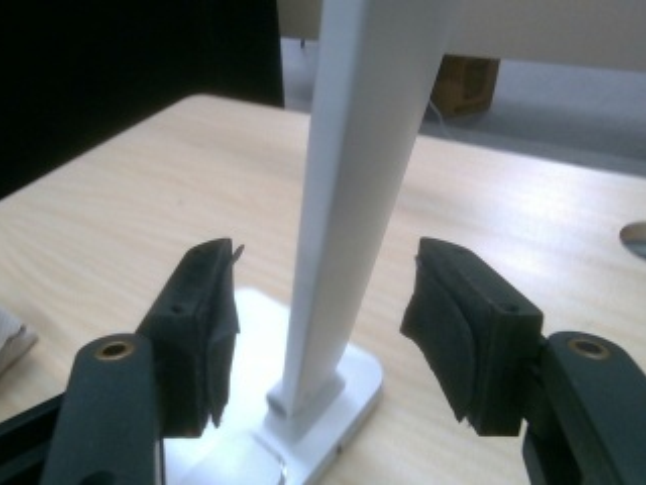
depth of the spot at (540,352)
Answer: Roughly 7.3 cm
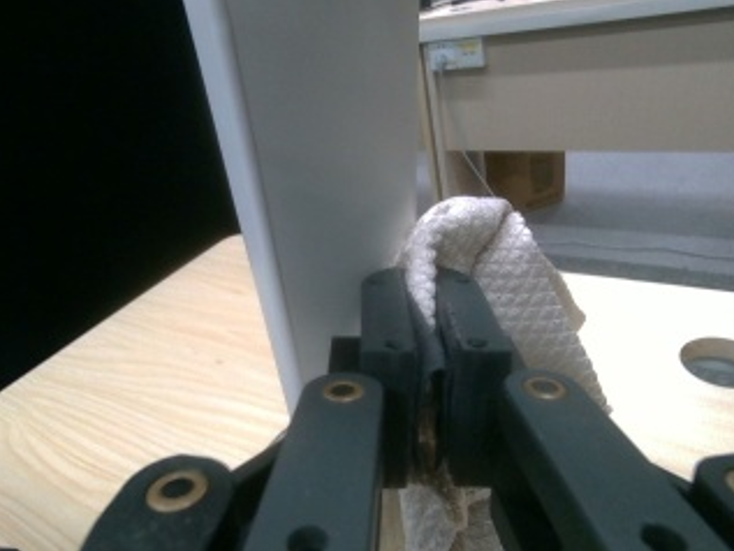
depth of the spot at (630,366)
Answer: Roughly 34.4 cm
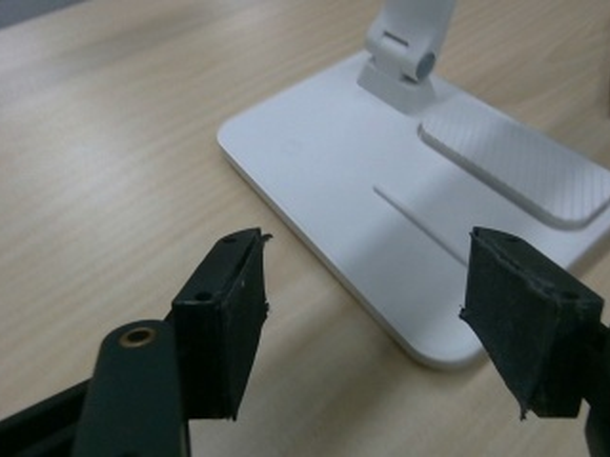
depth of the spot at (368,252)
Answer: Roughly 16.5 cm
